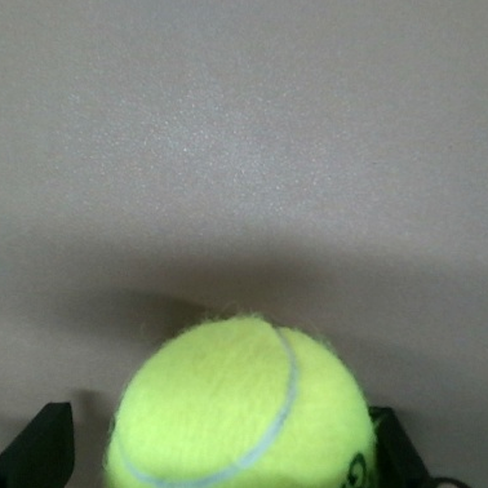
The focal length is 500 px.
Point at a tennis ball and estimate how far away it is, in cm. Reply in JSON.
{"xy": [242, 444], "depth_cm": 11.3}
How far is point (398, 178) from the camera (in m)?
0.161
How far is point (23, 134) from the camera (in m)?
0.157
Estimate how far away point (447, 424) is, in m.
0.163
